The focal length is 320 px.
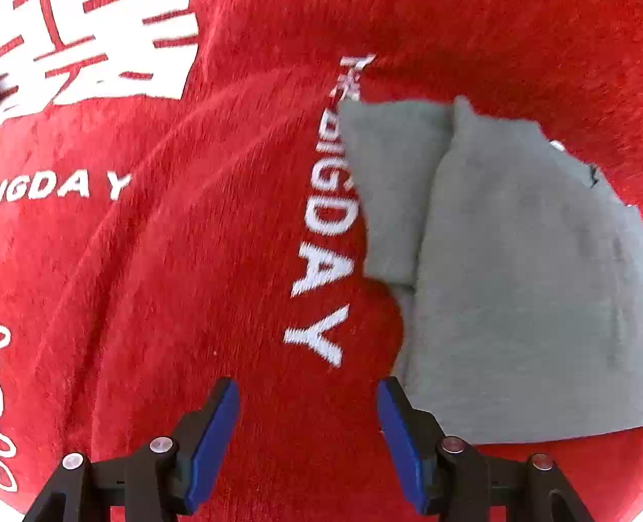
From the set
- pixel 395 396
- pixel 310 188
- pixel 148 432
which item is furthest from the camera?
pixel 310 188

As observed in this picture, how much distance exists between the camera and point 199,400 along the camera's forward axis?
6.28 inches

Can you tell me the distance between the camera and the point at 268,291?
0.186m

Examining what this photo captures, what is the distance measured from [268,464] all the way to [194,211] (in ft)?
0.565

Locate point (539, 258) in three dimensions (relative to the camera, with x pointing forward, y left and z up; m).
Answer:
(0.199, -0.166, 0.007)

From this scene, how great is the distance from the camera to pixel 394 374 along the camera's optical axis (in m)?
0.170

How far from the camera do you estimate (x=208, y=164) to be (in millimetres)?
228

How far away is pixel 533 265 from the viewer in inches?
7.76

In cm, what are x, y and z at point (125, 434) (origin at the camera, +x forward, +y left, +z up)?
(14.8, 12.4, -10.6)

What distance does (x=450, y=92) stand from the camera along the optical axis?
0.266 meters

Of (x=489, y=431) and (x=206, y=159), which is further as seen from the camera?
(x=206, y=159)

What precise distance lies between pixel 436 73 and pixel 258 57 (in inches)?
6.84

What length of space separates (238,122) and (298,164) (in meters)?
0.075

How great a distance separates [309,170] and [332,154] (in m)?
0.024

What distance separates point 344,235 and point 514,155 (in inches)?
7.59

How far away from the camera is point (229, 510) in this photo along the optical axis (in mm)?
138

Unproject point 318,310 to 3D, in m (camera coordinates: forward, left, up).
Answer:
(0.183, 0.001, -0.029)

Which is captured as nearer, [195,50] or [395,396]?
[395,396]

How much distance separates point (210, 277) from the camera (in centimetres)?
18.8

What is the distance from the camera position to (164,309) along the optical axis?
0.593 ft

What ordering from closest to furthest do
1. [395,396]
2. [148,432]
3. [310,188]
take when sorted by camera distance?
1. [395,396]
2. [148,432]
3. [310,188]

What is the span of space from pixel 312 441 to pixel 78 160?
0.989 ft
